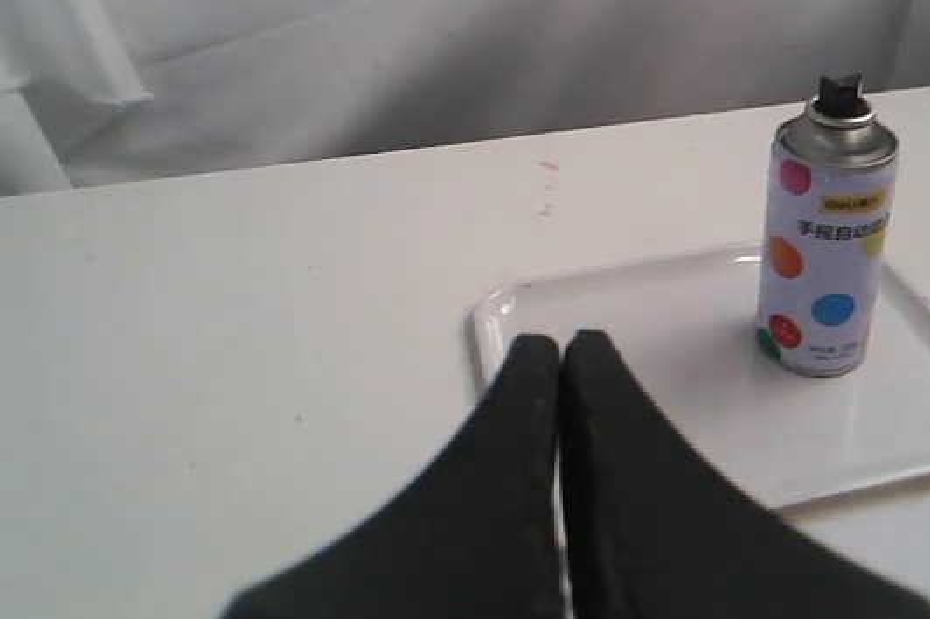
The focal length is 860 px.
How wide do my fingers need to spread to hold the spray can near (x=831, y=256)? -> 6.1 centimeters
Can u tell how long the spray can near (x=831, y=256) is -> 16.5 centimeters
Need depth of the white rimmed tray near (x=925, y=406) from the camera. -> 45.4 centimeters
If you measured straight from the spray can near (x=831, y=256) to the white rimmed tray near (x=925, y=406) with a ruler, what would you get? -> 9.9 centimeters
